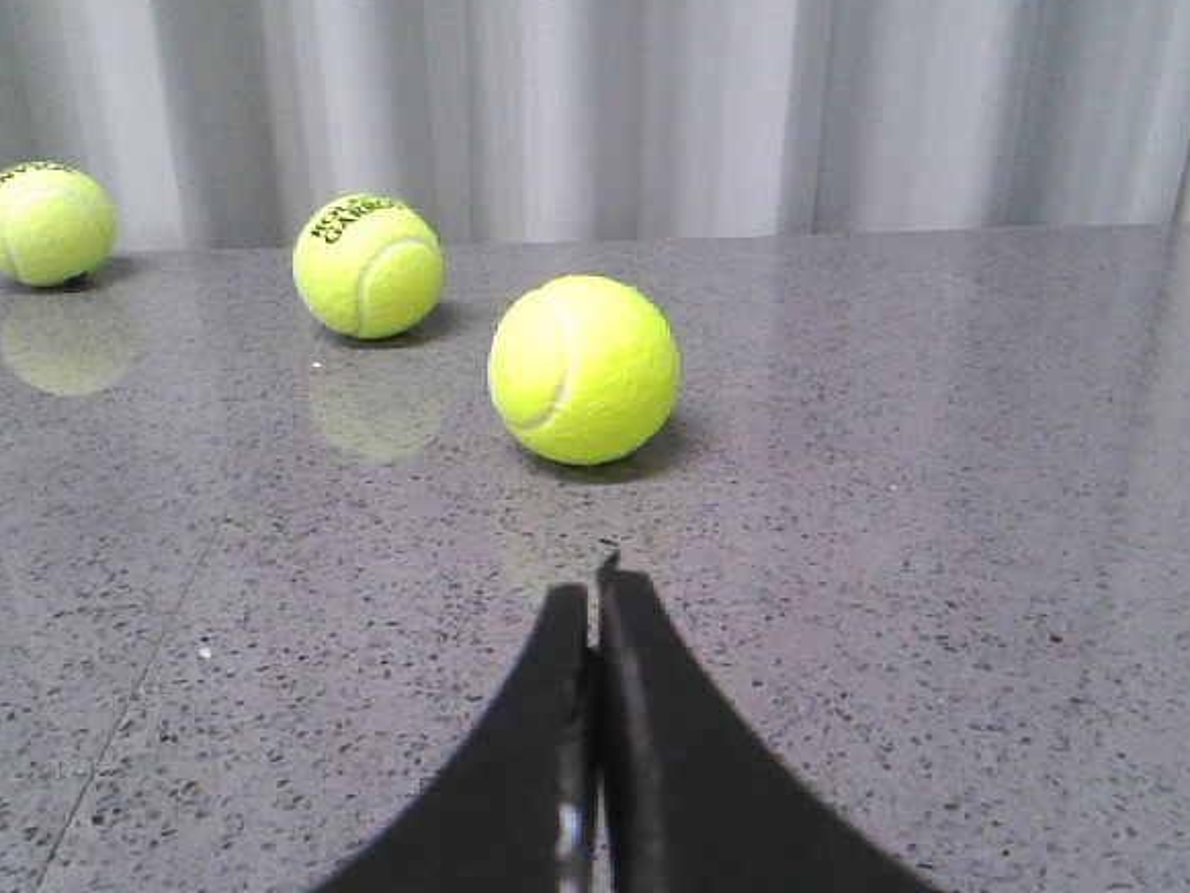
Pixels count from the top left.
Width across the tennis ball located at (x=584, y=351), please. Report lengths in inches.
2.6 in

